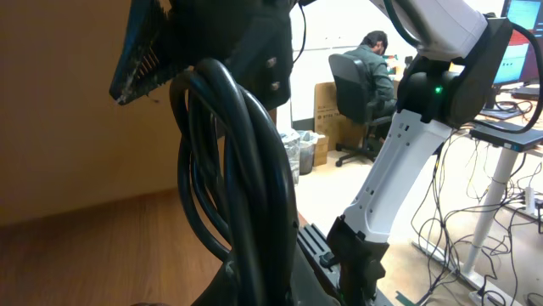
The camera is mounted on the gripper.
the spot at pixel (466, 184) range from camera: 2.03 m.
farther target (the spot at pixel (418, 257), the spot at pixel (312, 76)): The spot at pixel (312, 76).
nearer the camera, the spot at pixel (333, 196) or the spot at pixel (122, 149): The spot at pixel (122, 149).
